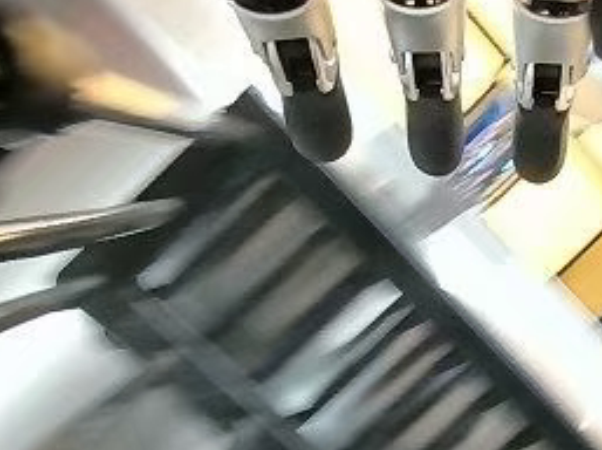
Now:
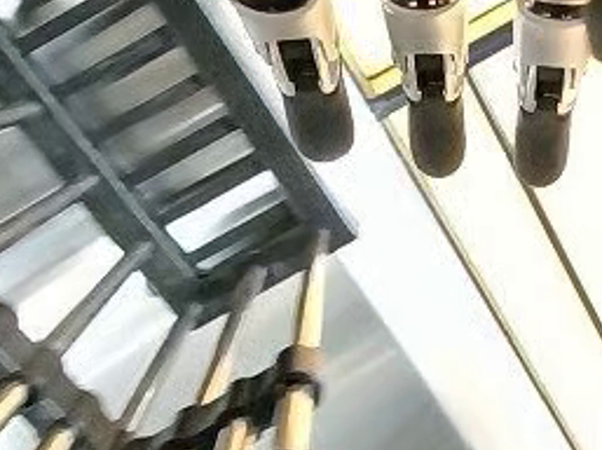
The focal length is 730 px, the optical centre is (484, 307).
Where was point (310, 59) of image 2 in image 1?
on the gripper
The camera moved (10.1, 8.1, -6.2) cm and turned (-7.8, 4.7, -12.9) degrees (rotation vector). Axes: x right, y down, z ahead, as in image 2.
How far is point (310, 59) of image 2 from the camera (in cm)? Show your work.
In image 1: it moves with the camera, so can't triangulate
Depth ≈ 14.9 cm
